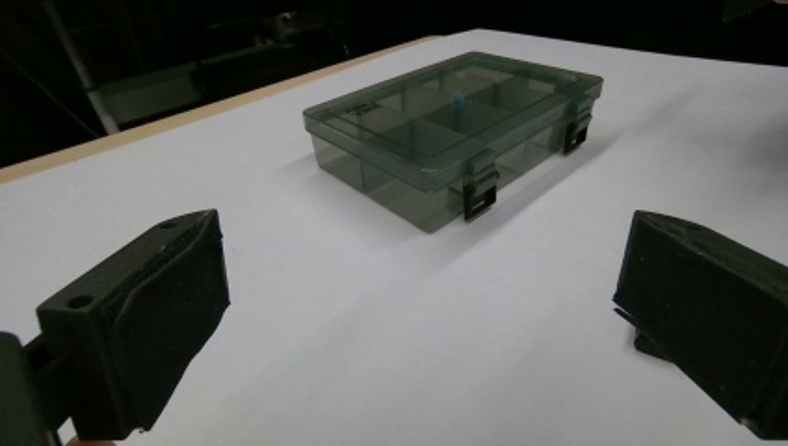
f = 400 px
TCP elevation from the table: 8.7 centimeters
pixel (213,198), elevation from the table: 0.0 centimeters
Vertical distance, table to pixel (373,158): 3.8 centimeters
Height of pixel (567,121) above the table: 2.9 centimeters
